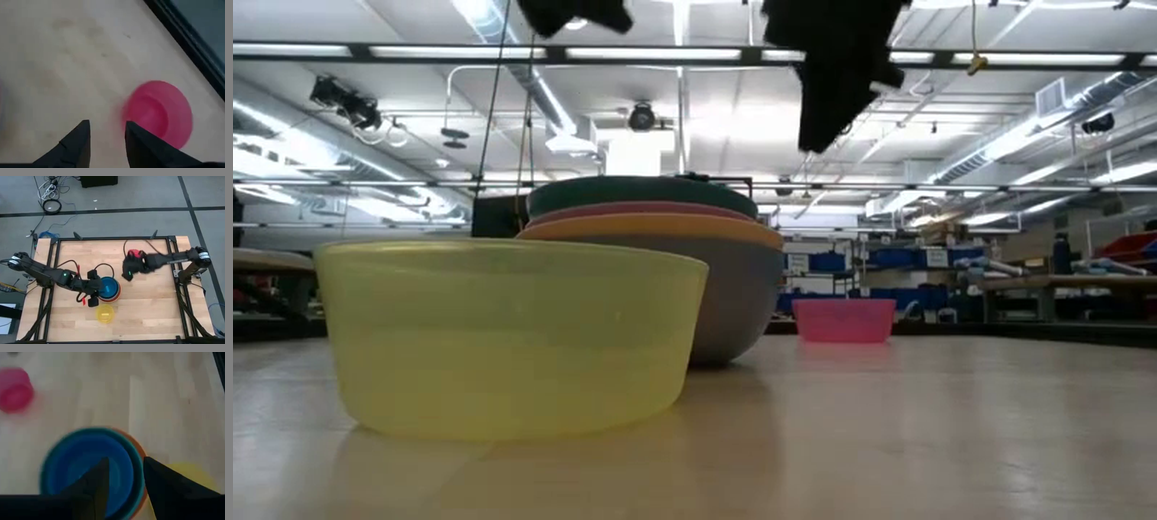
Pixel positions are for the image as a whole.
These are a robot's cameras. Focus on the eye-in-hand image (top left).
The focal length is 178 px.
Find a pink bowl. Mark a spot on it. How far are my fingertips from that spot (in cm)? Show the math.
Where the fingertips would meet: at (105, 128), depth ≈ 10.9 cm
Pink bowl: at (158, 115), depth ≈ 33.6 cm
Forward = object depth - fingertip depth = 33.6 - 10.9 = 22.7 cm
Right of the fingertips ≈ 12.2 cm
Down from the fingertips ≈ 1.3 cm
Distance = √(forward² + right² + down²) = √(22.7² + 12.2² + 1.3²) = 25.8 cm
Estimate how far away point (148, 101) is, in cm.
33.3
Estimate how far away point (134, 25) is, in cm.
37.4
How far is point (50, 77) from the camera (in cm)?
30.7
